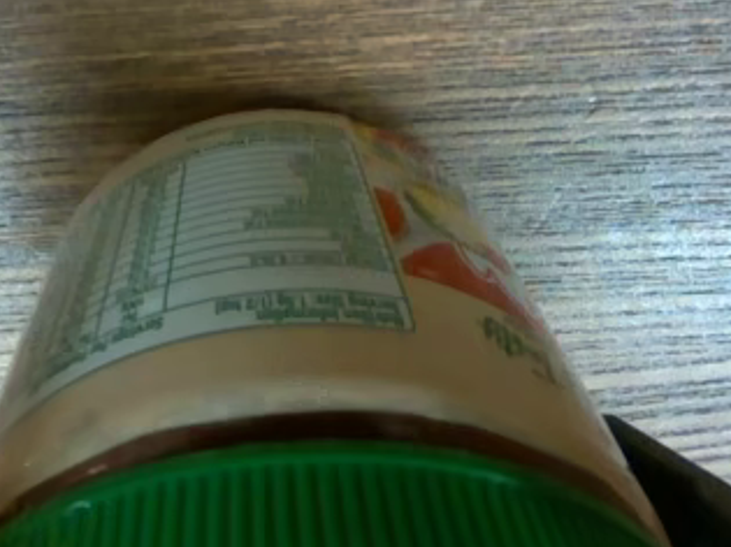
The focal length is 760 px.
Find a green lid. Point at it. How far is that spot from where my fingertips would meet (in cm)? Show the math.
Where the fingertips would meet: pixel (255, 450), depth ≈ 9.5 cm
Green lid: pixel (298, 515), depth ≈ 4.9 cm
Forward = object depth − fingertip depth = 4.9 − 9.5 = -4.6 cm
Right of the fingertips ≈ 0.3 cm
Down from the fingertips ≈ -1.2 cm
Straight-line distance = √(forward² + right² + down²) = √((-4.6)² + 0.3² + (-1.2)²) = 4.8 cm
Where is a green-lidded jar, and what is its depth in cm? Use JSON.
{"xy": [298, 420], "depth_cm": 5.4}
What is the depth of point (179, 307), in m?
0.067
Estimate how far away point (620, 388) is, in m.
0.130
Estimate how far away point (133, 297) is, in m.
0.071
